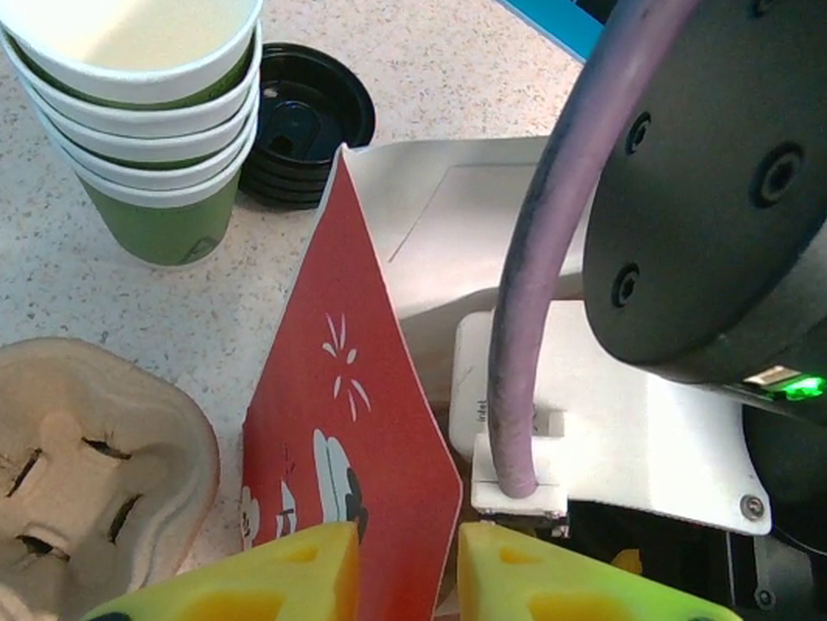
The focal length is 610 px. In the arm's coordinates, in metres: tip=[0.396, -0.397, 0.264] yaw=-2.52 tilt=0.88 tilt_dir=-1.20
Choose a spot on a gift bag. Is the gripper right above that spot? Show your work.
Gift bag: pixel (353, 425)
Where the gripper would land: (407, 553)
Offset right in the image ≈ -0.005 m
Offset up in the image ≈ 0.023 m
Image right, in the arm's axes = (cos(yaw), sin(yaw)) = (cos(-2.52), sin(-2.52)) = (-0.813, -0.582)
Image up, in the arm's axes = (-sin(yaw), cos(yaw)) = (0.582, -0.813)
Move = offset right × image right + offset up × image up = -0.005 × (-0.813, -0.582) + 0.023 × (0.582, -0.813) = (0.017, -0.016) m
Target = tip + move = (0.396, -0.397) + (0.017, -0.016) = (0.413, -0.413) m
Length of the move = √(0.017² + (-0.016)²) = 0.023 m
Lined up (within 0.02 m)? 0.023 ≥ 0.02, so no
